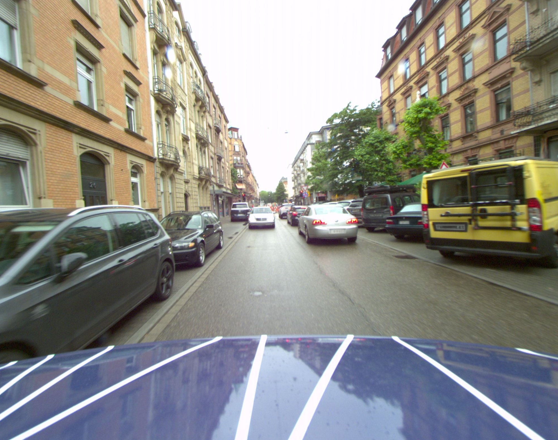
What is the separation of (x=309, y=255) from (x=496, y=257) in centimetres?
454

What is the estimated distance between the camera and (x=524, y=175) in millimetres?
4747

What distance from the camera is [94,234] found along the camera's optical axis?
9.37 feet

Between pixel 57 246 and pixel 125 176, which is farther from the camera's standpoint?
pixel 125 176

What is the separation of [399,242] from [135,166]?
11.5 metres

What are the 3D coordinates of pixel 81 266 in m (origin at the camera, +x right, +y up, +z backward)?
(-2.29, -0.53, -2.84)

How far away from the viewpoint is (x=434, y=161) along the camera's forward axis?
665 inches

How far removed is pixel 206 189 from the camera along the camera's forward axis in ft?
78.4

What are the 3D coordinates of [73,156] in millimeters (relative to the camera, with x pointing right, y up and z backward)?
(-6308, 1940, -7344)

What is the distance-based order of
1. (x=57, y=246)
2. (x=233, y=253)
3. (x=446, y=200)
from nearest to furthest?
(x=57, y=246)
(x=446, y=200)
(x=233, y=253)

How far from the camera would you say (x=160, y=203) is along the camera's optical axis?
13.4 metres

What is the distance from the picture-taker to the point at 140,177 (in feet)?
38.1

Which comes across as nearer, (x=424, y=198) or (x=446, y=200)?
(x=424, y=198)

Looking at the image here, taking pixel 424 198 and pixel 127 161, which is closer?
pixel 424 198

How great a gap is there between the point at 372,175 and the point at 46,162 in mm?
28240

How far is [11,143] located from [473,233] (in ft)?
34.9

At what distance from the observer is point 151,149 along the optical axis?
498 inches

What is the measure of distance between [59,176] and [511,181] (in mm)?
10639

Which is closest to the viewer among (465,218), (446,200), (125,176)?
(465,218)

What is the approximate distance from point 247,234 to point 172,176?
6.10 meters

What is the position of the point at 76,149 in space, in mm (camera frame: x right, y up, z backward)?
(-6347, 2195, -7491)

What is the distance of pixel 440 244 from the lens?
6102mm

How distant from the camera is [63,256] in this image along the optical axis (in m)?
3.74
